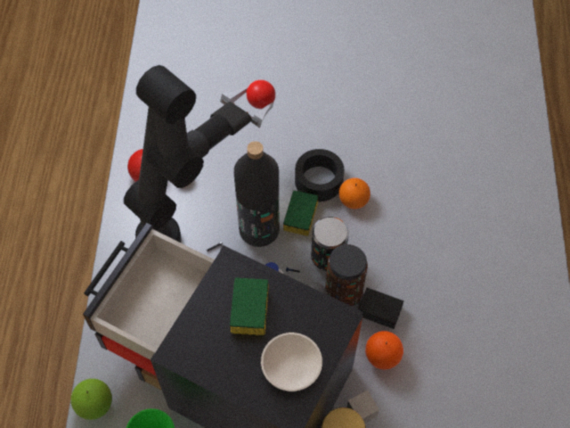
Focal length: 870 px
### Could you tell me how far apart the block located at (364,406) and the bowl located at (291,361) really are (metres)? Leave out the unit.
0.27

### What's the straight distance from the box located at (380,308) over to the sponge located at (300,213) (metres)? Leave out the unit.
0.27

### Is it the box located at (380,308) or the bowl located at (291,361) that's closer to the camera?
bowl

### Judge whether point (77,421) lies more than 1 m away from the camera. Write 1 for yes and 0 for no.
1

